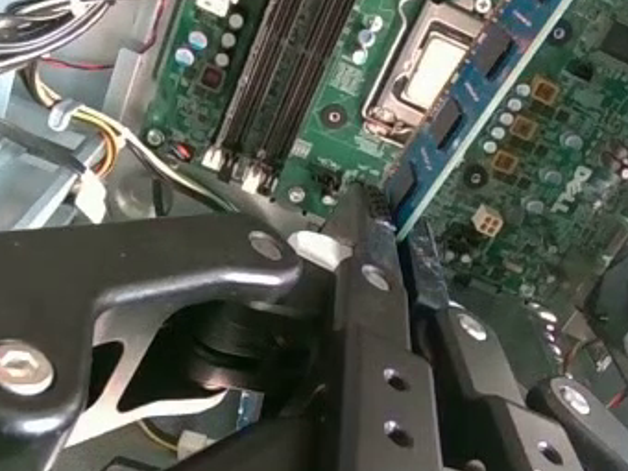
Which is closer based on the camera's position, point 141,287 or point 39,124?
point 141,287

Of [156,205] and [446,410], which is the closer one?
[446,410]

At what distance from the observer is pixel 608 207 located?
0.364 meters

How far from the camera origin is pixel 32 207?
0.260m

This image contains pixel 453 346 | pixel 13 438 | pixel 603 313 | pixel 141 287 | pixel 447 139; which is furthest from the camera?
pixel 603 313

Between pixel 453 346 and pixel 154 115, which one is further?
pixel 154 115

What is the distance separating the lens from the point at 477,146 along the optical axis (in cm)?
34.9

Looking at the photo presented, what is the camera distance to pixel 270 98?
13.33 inches

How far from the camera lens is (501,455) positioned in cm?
9.2

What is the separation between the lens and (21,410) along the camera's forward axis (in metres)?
0.069

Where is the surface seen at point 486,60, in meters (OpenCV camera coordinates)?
(0.036, -0.036, 0.154)

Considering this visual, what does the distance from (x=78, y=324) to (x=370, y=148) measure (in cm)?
27.9

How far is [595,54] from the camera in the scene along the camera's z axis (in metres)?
0.331

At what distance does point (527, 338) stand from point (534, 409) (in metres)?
0.266

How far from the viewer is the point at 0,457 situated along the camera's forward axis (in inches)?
2.70

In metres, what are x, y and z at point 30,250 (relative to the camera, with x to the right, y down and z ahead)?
(-0.035, 0.002, 0.091)

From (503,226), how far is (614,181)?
57mm

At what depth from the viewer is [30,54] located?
0.277 m

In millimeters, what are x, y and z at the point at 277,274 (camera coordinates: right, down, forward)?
(-6, 6, 114)

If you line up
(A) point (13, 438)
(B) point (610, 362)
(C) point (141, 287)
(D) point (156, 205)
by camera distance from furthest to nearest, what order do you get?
(D) point (156, 205) > (B) point (610, 362) > (C) point (141, 287) > (A) point (13, 438)

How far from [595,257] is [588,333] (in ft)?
0.143

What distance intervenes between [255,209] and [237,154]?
0.125ft
